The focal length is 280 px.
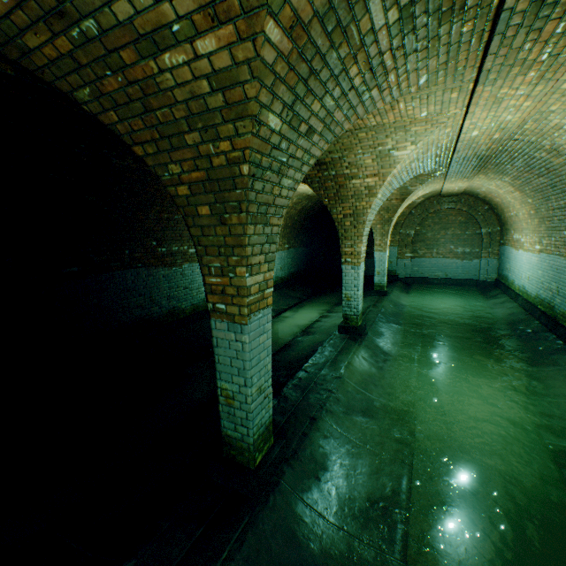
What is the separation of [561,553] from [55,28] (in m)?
6.00

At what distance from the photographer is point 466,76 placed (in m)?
3.23

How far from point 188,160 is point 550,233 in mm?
9890

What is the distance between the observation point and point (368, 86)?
8.51 feet

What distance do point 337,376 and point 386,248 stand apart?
757cm

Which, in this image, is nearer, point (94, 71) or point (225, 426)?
point (94, 71)

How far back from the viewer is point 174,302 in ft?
27.1

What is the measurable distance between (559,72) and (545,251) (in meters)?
7.14

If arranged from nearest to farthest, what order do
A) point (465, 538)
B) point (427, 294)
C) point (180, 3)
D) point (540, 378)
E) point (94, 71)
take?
point (180, 3) → point (94, 71) → point (465, 538) → point (540, 378) → point (427, 294)

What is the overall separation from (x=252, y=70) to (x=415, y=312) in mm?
10417

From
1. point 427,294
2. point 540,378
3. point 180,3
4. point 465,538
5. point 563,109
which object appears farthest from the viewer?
point 427,294

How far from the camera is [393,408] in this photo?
15.8 ft

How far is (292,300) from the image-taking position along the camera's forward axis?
42.3 feet

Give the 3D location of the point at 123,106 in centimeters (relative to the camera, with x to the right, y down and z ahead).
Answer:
(-121, -134, 215)

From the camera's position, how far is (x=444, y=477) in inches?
142

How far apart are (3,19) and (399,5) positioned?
103 inches

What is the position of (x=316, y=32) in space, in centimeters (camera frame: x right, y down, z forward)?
(20, -154, 174)

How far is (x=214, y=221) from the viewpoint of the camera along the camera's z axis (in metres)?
2.49

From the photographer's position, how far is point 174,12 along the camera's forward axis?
1556mm

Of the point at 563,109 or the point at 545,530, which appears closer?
the point at 545,530

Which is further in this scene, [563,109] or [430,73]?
[563,109]

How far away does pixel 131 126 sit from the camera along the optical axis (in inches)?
88.9

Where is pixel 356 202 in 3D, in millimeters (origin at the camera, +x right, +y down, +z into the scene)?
(1695, -1857, 6496)
